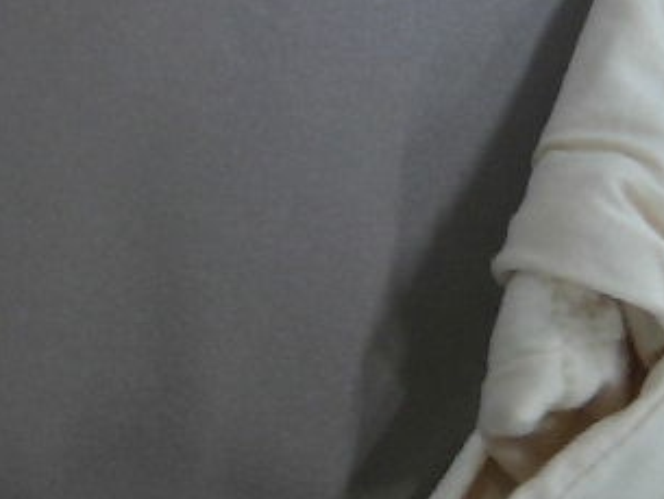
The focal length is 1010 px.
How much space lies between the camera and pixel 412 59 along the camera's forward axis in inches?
7.06

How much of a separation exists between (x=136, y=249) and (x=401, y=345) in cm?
4.8

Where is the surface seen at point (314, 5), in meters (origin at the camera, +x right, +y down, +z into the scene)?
(-0.003, -0.041, 0.172)

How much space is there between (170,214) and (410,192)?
4.3 cm

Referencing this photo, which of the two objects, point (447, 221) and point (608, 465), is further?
point (447, 221)

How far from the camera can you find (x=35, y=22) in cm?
15.4

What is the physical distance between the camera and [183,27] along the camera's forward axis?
0.163m

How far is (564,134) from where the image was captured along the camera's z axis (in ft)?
0.551

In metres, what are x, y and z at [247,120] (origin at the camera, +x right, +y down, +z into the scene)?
(-0.014, -0.021, 0.165)

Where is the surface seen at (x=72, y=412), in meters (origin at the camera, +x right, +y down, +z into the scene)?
(-0.038, 0.024, 0.149)

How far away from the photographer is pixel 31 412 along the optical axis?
146mm

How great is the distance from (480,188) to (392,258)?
2.3 centimetres

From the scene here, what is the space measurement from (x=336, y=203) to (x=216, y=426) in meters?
0.042

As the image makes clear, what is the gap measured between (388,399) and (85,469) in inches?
2.02

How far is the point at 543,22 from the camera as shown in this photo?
19.5 centimetres

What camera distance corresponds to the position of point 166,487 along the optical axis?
153 millimetres

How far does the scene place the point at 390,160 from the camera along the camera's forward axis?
0.576 feet

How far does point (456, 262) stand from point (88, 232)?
0.065 m

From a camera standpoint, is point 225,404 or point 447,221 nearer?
point 225,404

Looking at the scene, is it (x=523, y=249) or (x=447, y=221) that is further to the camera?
(x=447, y=221)

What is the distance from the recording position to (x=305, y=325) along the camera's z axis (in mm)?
165
